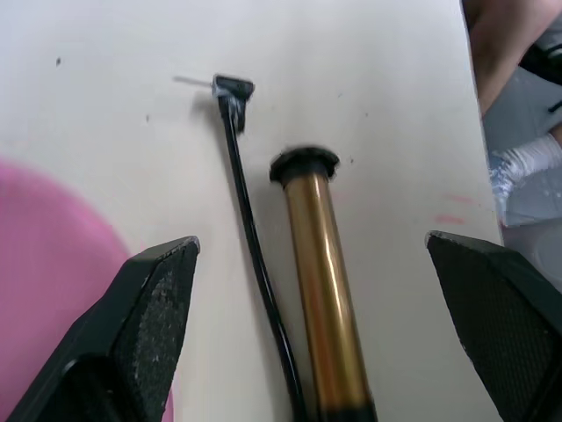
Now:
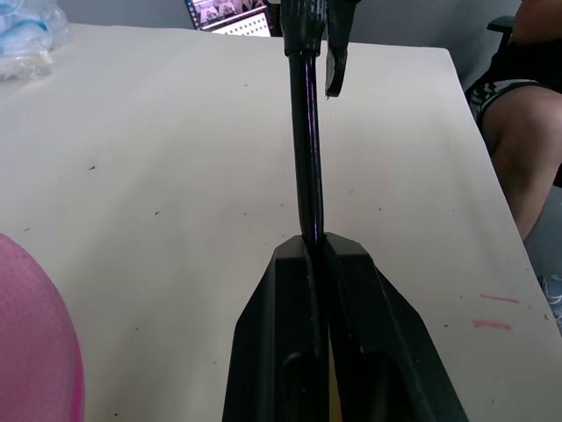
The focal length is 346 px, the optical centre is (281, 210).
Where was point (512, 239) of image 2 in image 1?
[476, 145]
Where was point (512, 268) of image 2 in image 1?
[472, 171]
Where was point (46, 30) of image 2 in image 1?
out of view
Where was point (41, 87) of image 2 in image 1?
out of view
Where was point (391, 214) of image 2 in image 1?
[376, 119]
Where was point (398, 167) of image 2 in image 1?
[384, 67]
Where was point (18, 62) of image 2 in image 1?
out of view
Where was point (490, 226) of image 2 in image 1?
[460, 132]
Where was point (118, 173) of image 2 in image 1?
[95, 69]
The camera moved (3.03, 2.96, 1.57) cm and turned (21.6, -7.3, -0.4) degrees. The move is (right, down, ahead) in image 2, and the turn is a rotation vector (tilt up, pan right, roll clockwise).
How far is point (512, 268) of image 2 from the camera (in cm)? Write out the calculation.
In image 1: (472, 171)
Lens distortion: small
With the camera's turn undone = (472, 171) rotated by (-21.6, 7.3, 0.4) degrees = (542, 308)
Shift in y = 308 - 268 = 40 px
Pixels from centre = 308 - 210 = 98 px
Depth = (focal length × move down - pixels from centre × move ahead) / shift = (346 × 2.96 - 98 × 1.57) / 40 = (1024.16 - 153.86) / 40 = 870.3 / 40 = 21.8 cm
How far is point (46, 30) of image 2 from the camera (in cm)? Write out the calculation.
In image 1: out of view, so can't triangulate
Depth by eye ≈ 47.8 cm
